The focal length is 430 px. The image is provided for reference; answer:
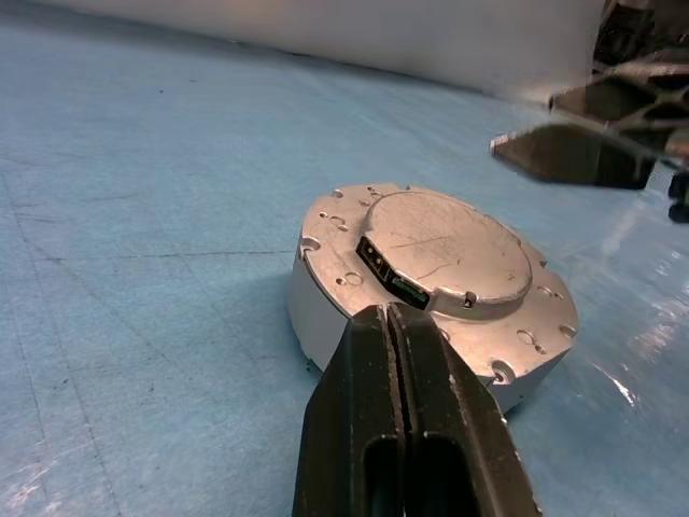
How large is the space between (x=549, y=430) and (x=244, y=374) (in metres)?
0.107

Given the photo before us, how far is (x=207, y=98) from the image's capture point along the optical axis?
0.324m

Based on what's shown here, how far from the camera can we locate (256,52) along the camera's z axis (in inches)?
19.57

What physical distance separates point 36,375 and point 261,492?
0.067 meters

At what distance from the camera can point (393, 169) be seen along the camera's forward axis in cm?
31.5

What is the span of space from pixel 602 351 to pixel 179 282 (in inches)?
7.47

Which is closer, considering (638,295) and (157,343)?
(157,343)

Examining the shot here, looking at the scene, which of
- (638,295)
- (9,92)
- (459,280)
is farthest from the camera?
(638,295)

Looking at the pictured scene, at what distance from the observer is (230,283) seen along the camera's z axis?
0.529 feet

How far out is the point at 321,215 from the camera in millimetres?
145

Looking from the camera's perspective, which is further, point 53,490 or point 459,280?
point 459,280

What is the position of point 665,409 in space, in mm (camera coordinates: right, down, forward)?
(135, 61, 176)

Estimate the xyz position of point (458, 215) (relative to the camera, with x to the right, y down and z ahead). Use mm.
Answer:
(41, -18, 154)

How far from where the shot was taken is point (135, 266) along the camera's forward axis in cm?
15.4

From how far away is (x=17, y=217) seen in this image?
0.514 ft

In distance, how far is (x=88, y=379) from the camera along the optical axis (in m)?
0.114

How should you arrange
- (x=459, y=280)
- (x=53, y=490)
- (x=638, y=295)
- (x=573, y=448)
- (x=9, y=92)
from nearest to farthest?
1. (x=53, y=490)
2. (x=459, y=280)
3. (x=573, y=448)
4. (x=9, y=92)
5. (x=638, y=295)

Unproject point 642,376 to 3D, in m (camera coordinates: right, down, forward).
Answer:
(0.135, 0.051, 0.191)

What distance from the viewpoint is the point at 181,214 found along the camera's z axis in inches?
7.42

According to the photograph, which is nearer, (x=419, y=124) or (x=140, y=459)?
(x=140, y=459)

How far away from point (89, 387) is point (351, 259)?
80mm

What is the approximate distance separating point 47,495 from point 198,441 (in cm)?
3.2
